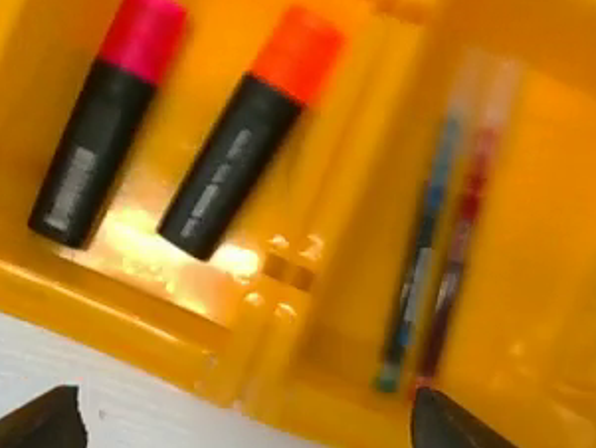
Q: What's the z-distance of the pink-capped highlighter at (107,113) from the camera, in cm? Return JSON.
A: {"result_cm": 30.8}
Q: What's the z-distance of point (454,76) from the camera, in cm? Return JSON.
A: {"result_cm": 32.1}
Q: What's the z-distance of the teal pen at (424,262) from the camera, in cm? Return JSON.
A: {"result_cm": 31.1}
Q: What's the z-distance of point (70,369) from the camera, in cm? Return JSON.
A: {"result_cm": 31.7}
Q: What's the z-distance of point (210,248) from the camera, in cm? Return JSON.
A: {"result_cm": 31.1}
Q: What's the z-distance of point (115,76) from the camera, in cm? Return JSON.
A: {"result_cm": 30.8}
